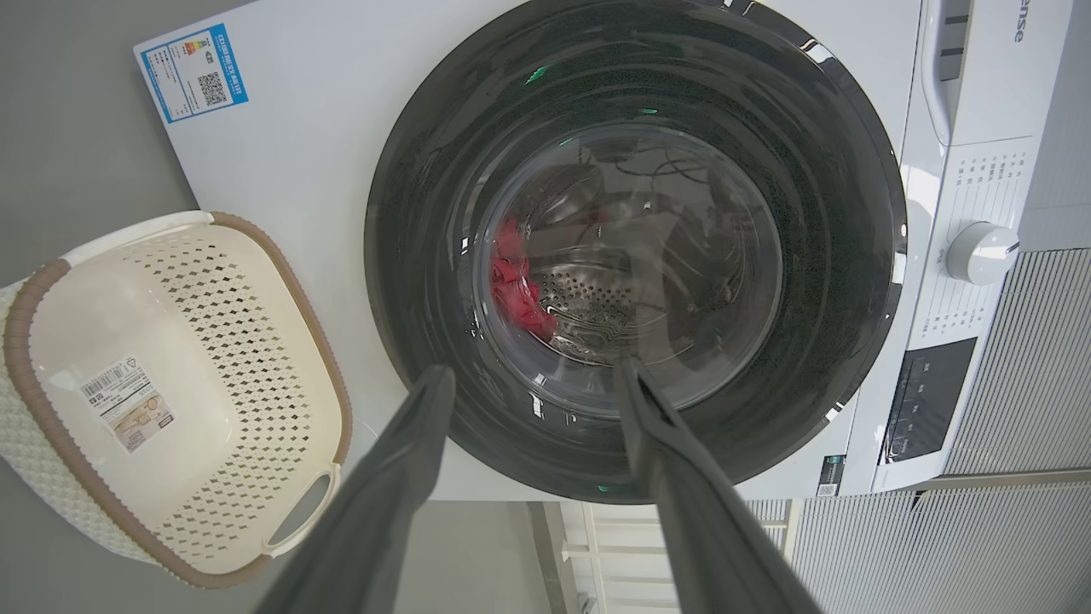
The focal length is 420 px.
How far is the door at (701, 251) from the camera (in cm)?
35.8
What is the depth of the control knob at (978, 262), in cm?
36.8
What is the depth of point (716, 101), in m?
0.325
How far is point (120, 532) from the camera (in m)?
0.275
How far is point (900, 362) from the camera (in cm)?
40.5
